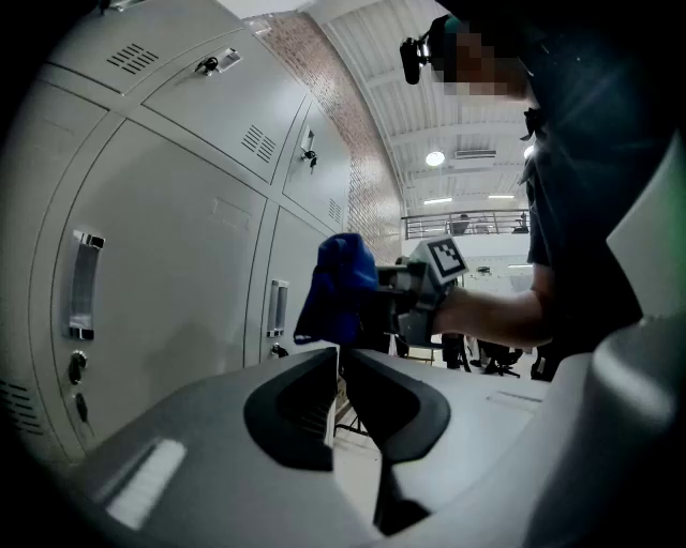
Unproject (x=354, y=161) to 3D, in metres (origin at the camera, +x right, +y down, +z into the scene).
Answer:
(0.152, -1.620, 2.064)

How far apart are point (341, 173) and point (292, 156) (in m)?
0.277

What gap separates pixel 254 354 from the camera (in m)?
0.230

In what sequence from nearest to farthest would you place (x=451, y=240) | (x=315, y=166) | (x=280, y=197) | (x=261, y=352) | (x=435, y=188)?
1. (x=451, y=240)
2. (x=261, y=352)
3. (x=280, y=197)
4. (x=315, y=166)
5. (x=435, y=188)

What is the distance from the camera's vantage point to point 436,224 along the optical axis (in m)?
4.530

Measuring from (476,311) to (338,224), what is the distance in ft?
1.428

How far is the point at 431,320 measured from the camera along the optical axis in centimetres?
19.4

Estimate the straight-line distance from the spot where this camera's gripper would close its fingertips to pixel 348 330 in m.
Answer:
0.078

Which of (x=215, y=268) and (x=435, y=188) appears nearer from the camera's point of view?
(x=215, y=268)

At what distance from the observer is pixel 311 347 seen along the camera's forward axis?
35.7 centimetres

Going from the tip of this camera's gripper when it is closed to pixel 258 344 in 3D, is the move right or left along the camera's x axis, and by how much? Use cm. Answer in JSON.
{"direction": "left", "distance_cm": 14.9}

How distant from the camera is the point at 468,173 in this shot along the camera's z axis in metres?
3.472

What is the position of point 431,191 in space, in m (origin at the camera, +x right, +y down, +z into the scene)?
(2.752, -2.576, 4.405)

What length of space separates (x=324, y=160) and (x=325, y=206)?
0.537 ft

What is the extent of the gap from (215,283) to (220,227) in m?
0.079

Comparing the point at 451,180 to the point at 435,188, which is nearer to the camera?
the point at 451,180

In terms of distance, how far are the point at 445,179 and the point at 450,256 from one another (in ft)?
17.718

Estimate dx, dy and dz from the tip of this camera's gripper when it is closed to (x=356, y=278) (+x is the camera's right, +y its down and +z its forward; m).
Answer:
(0.005, -0.047, 0.061)

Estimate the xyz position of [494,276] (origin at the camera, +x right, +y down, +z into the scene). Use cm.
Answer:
(435.9, 11.5, 367.6)

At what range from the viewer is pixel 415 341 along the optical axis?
19.2 centimetres

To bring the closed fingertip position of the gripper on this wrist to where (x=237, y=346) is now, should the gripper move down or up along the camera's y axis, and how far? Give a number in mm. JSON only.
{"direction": "down", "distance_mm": 57}

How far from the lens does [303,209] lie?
1.177 feet

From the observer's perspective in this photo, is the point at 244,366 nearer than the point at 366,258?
No

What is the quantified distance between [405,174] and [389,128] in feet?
4.781

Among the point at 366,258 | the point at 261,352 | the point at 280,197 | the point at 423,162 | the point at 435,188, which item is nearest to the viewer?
the point at 366,258

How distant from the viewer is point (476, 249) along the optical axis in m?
3.871

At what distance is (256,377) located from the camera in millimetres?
67
